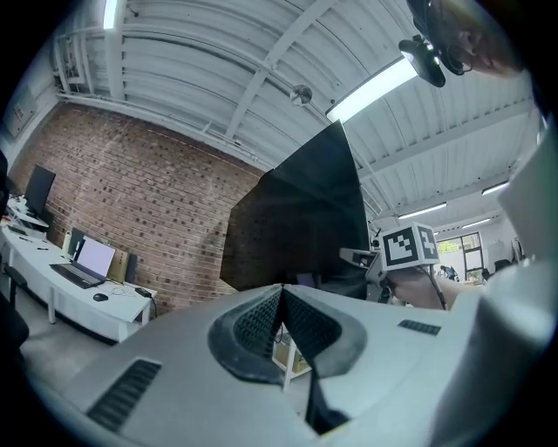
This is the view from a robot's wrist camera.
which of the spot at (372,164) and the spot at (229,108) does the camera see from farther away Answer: spot at (372,164)
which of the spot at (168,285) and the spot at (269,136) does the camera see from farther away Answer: spot at (269,136)
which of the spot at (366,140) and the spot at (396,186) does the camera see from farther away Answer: spot at (396,186)
